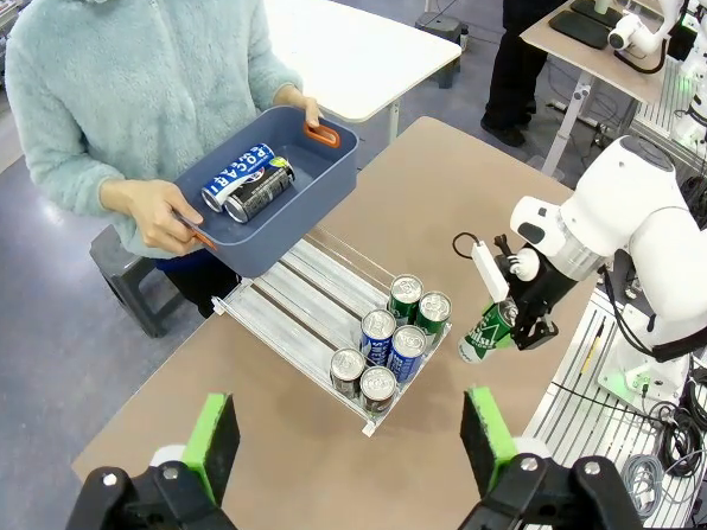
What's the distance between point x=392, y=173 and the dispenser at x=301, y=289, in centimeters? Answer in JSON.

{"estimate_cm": 37}

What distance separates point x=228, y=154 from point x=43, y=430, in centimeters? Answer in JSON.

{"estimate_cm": 166}

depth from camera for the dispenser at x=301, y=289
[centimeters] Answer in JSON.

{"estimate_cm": 82}

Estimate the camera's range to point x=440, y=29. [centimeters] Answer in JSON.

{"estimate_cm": 256}

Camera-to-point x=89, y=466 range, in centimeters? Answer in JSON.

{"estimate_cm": 62}

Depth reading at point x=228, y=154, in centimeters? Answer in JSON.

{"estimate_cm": 68}

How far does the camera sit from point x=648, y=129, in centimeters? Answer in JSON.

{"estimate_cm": 138}

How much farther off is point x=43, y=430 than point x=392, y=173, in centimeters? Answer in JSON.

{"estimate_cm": 44}

